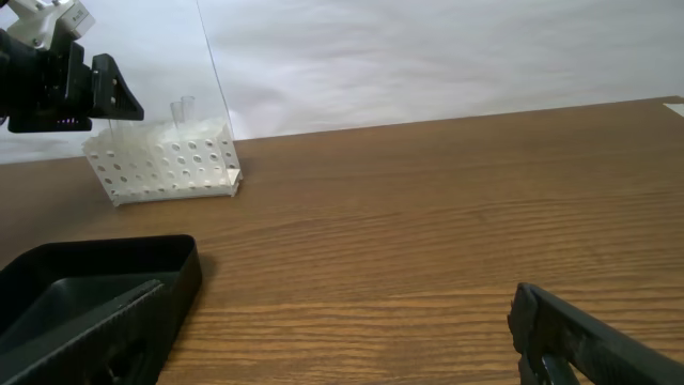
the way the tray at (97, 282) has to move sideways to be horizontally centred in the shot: right.
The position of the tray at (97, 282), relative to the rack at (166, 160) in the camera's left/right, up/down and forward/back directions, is 24 mm to the left, 135 mm down and 95 mm back.
